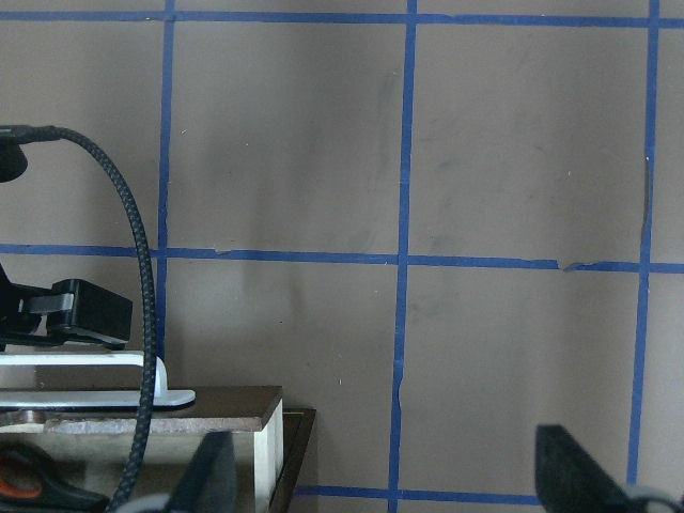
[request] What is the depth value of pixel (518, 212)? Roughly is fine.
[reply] ~49 cm
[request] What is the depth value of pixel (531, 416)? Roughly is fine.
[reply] ~50 cm
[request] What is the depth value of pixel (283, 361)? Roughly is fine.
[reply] ~50 cm
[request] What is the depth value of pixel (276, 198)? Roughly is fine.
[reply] ~50 cm
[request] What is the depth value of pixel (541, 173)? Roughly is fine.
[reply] ~49 cm
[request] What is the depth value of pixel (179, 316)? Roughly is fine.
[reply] ~51 cm
